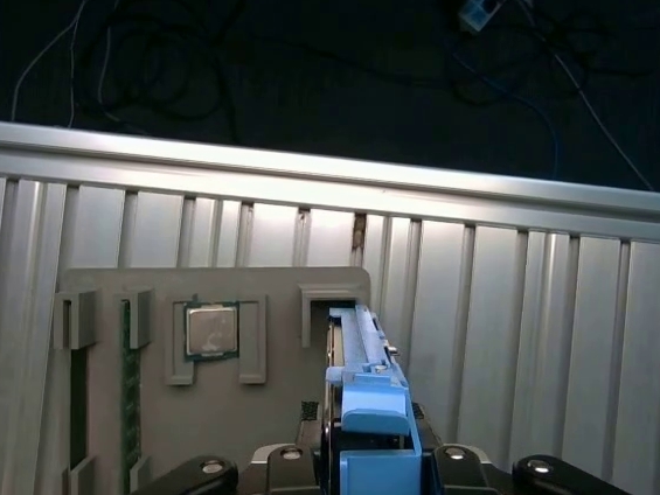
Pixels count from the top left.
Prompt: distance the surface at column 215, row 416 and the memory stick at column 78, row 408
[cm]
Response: roughly 8.8 centimeters

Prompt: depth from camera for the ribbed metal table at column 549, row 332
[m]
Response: Close to 0.335 meters.

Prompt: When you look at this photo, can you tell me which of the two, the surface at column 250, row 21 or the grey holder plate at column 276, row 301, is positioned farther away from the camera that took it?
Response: I think the surface at column 250, row 21.

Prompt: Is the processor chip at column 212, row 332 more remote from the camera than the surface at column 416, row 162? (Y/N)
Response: N.

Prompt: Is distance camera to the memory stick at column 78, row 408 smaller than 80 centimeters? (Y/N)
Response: Y.

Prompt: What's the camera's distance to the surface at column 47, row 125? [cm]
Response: 114.6 centimeters.

